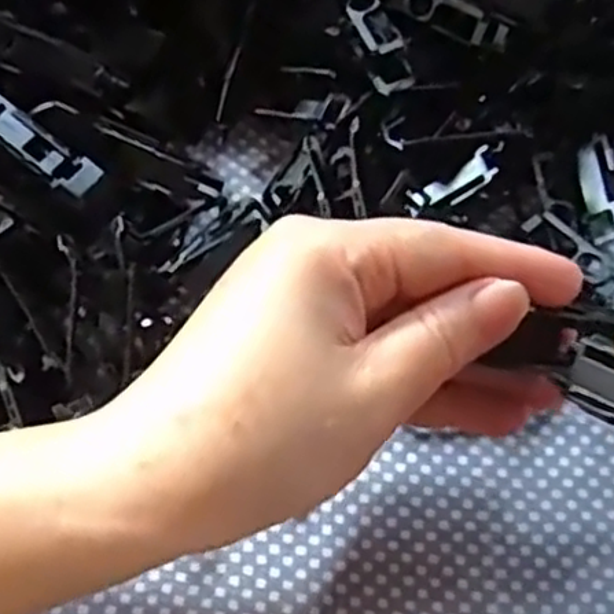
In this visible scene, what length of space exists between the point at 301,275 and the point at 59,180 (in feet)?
0.370

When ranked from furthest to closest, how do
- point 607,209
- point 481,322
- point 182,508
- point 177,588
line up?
point 607,209, point 177,588, point 481,322, point 182,508

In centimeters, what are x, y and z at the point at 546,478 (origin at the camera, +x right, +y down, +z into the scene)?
(7.3, 5.3, 27.0)

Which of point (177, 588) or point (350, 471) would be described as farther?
point (177, 588)

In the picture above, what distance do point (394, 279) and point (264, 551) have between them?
99 millimetres

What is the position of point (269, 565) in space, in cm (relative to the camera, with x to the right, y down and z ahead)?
(-1.1, 7.6, 26.1)

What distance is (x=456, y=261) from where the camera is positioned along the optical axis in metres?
0.218

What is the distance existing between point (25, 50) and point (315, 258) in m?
0.146

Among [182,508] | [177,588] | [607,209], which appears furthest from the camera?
[607,209]

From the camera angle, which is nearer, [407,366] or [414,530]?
[407,366]

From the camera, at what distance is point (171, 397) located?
0.199 metres

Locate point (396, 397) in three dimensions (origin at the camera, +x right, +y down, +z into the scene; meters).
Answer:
(0.020, 0.021, 0.201)

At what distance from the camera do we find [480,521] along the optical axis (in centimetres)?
26.5

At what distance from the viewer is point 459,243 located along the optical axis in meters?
0.218

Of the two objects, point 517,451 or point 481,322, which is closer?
point 481,322

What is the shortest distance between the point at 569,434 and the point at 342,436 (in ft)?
0.363

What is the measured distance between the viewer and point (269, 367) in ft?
0.627

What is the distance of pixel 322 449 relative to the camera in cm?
19.4

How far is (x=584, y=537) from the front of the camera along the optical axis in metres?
0.262

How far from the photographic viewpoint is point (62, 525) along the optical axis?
0.190 meters

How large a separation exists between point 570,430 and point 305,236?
0.120m

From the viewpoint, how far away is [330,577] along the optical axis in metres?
0.258
